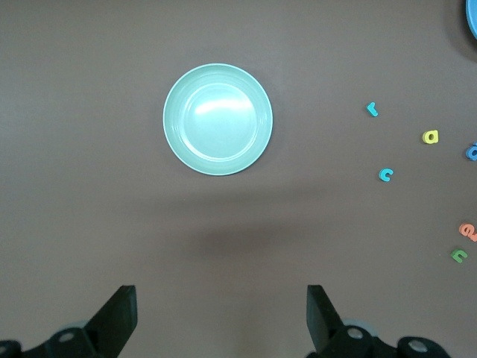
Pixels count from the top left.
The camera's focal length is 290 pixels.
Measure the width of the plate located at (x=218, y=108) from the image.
197 mm

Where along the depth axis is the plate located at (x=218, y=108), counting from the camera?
534 mm

